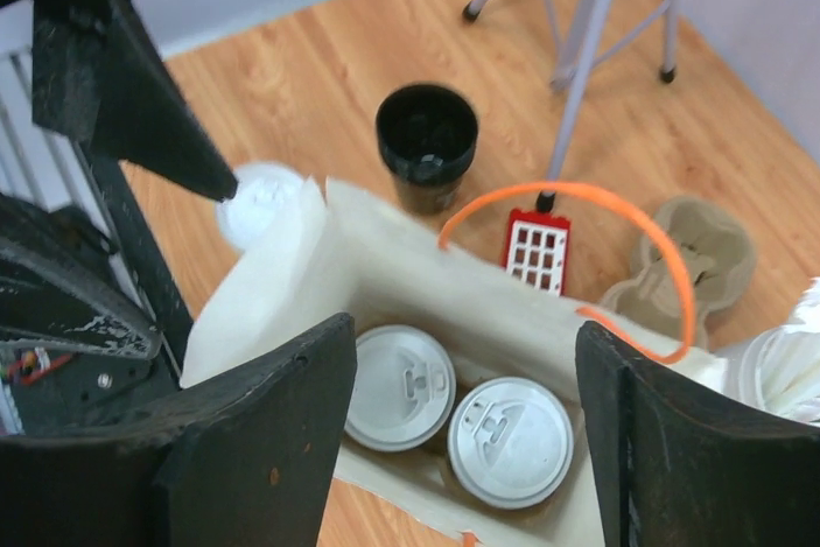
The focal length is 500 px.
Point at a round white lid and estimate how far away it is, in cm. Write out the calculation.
Location: (509, 427)
Opposite edges: (510, 377), (510, 509)
Apparent size = 509 - 377 = 132 px
True size ≈ 8.8 cm
Depth = focal length * true size / apparent size = 500 * 8.8 / 132 = 33.3 cm
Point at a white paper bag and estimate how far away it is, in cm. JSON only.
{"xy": [343, 258], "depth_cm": 29.2}
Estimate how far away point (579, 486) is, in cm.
34.8
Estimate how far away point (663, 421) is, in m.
0.075
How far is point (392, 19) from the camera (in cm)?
62.2
